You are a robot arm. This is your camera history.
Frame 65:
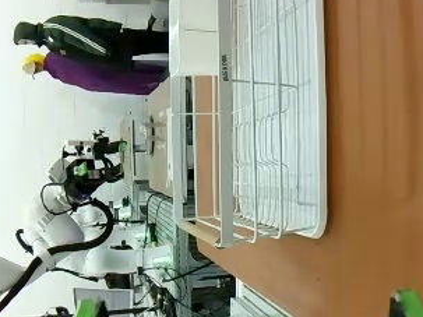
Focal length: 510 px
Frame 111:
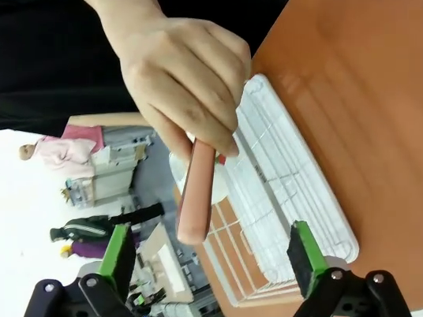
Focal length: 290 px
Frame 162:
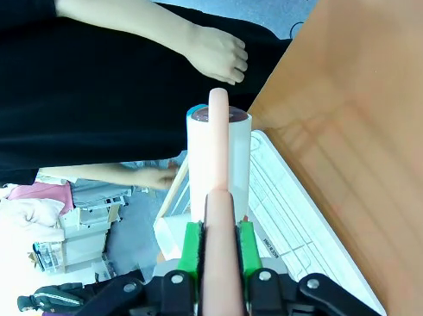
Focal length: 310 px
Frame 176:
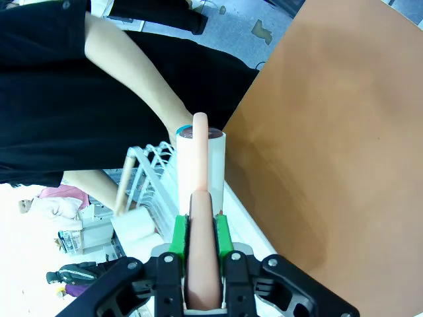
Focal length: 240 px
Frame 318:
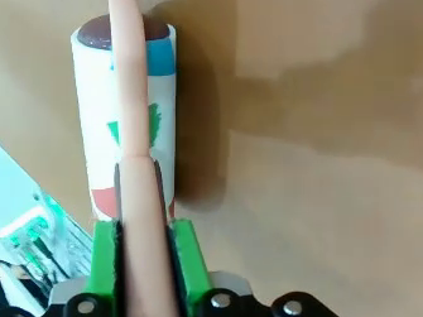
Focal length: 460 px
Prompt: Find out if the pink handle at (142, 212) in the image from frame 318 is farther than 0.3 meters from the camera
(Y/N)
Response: N

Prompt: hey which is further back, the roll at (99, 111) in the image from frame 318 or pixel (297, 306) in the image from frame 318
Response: roll at (99, 111) in the image from frame 318

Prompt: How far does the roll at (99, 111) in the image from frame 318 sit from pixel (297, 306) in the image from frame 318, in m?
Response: 0.122

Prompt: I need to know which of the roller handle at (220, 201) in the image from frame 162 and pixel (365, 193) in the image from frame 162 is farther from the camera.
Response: pixel (365, 193) in the image from frame 162

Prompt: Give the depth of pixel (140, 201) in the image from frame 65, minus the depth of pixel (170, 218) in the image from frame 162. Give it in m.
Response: 3.407

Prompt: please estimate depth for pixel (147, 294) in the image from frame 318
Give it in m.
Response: 0.126

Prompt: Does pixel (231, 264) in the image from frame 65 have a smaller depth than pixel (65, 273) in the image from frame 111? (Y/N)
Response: Y

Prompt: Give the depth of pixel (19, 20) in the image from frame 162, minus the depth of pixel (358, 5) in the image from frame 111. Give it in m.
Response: 0.063

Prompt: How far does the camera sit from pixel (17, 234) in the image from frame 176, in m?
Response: 3.127

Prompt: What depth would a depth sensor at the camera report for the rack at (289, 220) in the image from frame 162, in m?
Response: 0.558

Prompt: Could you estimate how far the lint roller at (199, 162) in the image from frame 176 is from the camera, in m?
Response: 0.190

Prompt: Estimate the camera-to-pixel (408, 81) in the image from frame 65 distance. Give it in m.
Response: 0.471

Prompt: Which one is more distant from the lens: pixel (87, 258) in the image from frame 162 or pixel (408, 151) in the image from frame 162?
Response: pixel (87, 258) in the image from frame 162

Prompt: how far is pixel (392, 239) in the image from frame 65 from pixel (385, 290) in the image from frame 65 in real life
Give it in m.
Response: 0.057

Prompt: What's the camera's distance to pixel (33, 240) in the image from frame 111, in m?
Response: 3.569

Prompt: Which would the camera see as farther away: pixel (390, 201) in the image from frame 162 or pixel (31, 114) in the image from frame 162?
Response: pixel (31, 114) in the image from frame 162

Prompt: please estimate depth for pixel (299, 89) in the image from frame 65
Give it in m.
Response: 0.714

